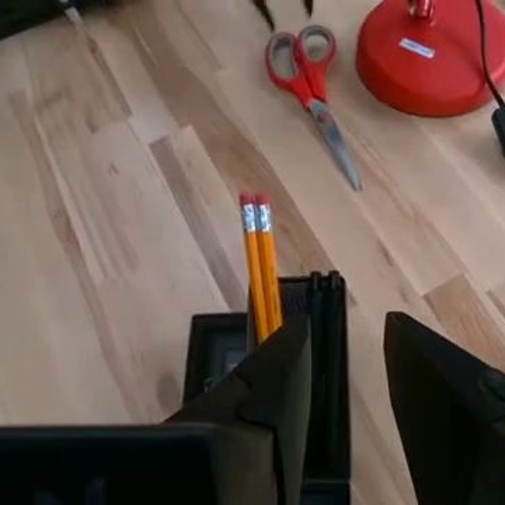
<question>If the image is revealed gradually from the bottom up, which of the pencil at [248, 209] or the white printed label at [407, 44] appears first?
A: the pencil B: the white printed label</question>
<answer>A</answer>
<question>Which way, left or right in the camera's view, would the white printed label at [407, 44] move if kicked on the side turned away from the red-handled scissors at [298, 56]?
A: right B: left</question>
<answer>B</answer>
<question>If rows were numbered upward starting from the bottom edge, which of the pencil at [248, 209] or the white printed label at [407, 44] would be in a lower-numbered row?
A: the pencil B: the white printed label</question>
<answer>A</answer>
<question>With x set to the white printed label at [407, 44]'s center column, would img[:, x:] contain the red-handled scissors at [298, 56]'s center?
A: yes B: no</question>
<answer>B</answer>
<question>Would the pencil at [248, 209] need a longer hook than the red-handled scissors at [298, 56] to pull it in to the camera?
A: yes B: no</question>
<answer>B</answer>
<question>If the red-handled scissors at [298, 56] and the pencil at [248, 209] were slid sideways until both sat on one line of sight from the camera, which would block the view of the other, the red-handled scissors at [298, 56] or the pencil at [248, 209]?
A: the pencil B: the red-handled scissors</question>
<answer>A</answer>
